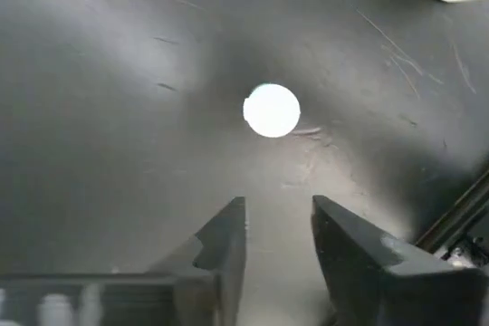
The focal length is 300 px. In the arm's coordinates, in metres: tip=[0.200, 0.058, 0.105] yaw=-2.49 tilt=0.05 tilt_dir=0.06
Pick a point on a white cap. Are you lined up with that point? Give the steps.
White cap: at (272, 112)
Going straight down, the gripper lands at: (278, 135)
Gap right in the image ≈ -0.006 m
Gap up in the image ≈ 0.027 m
Image right, in the arm's axes = (cos(yaw), sin(yaw)) = (cos(-2.49), sin(-2.49)) = (-0.795, -0.606)
Image up, in the arm's axes = (-sin(yaw), cos(yaw)) = (0.606, -0.795)
Move = gap right × image right + gap up × image up = -0.006 × (-0.795, -0.606) + 0.027 × (0.606, -0.795) = (0.021, -0.018) m
Goal = tip + move = (0.200, 0.058) + (0.021, -0.018) = (0.221, 0.040) m
Length of the move = √(0.021² + (-0.018)²) = 0.028 m
Lined up (within 0.02 m)? 0.028 ≥ 0.02, so no
